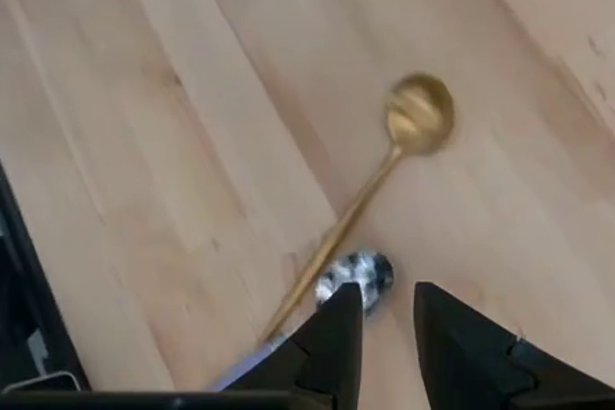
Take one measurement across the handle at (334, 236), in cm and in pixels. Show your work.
Real size ≈ 13.2 cm
Edges: (262, 341), (397, 147)
Size in the image = √((397 - 262)² + (341 - 147)²) = 236 px
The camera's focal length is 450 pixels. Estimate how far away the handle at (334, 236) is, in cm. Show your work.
Depth = focal length × real size / size in the image = 450 × 13.2 / 236 = 25.2 cm
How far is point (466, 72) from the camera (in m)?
0.24
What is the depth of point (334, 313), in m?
0.09
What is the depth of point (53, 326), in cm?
29.2
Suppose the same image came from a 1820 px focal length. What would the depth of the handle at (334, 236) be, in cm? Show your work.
Depth = focal length × real size / size in the image = 1820 × 13.2 / 236 = 101.8 cm
